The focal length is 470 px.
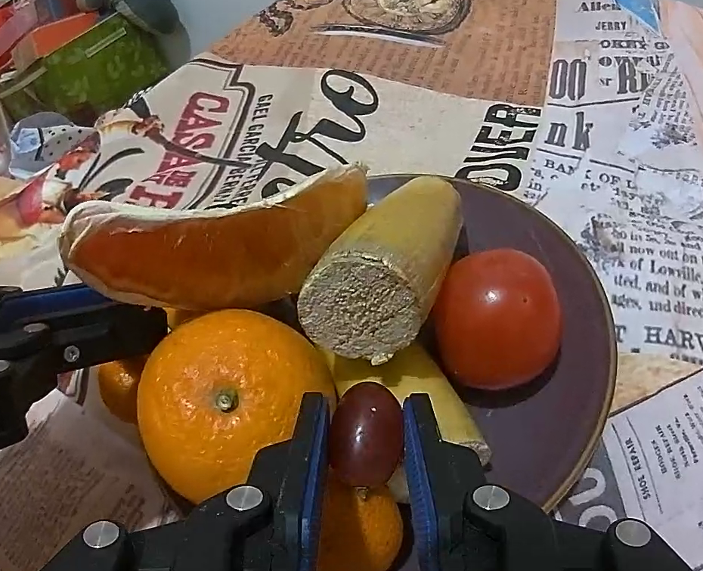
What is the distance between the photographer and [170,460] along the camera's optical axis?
0.125 m

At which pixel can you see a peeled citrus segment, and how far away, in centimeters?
(215, 247), 13.6 centimeters

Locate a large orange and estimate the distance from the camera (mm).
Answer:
[230, 401], 125 mm

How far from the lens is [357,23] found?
40.3cm

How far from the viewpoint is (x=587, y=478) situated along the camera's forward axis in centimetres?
13.9

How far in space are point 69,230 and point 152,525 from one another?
121mm

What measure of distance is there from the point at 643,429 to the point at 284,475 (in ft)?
0.438

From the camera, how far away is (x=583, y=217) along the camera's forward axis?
23.1 centimetres

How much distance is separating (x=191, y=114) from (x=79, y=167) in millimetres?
108

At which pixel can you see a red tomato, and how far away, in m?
(494, 316), 0.141 m

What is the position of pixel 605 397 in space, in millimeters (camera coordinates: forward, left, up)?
(136, -84, -37)

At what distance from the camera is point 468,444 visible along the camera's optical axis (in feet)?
0.405

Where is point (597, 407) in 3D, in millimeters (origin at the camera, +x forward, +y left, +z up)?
(136, -81, -40)

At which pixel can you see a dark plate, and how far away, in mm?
(586, 401), 140 mm

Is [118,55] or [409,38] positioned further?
[118,55]

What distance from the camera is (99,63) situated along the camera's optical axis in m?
1.181

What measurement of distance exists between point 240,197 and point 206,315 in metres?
0.163

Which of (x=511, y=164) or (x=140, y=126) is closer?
(x=511, y=164)

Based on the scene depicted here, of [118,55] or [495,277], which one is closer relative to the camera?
[495,277]

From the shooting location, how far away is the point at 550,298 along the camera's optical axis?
146 millimetres

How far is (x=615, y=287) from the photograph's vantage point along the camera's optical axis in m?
0.190

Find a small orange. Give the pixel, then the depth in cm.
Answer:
[360,538], 10.9 cm
